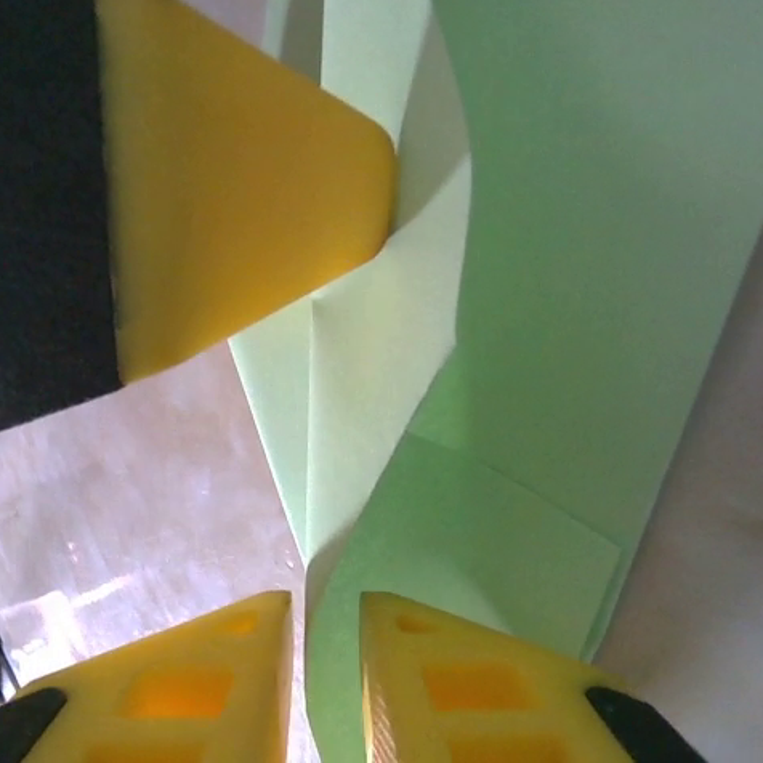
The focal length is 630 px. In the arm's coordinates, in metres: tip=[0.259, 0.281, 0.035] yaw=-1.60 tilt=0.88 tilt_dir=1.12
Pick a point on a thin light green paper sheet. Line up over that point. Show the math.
Thin light green paper sheet: pixel (635, 121)
Going straight down, the gripper lands at: (426, 578)
Gap right in the picture ≈ 0.031 m
Gap up in the picture ≈ 0.069 m
Picture right, in the arm's axes = (cos(yaw), sin(yaw)) = (cos(-1.60), sin(-1.60)) = (-0.029, -1.000)
Picture up, in the arm's axes = (-sin(yaw), cos(yaw)) = (1.000, -0.029)
Move = gap right · picture right + gap up · picture up = 0.031 · (-0.029, -1.000) + 0.069 · (1.000, -0.029) = (0.068, -0.033) m
New position = tip + move = (0.259, 0.281) + (0.068, -0.033) = (0.327, 0.248) m
Length of the move = √(0.068² + (-0.033)²) = 0.076 m
Already lined up (within 0.02 m)? 0.076 ≥ 0.02, so no
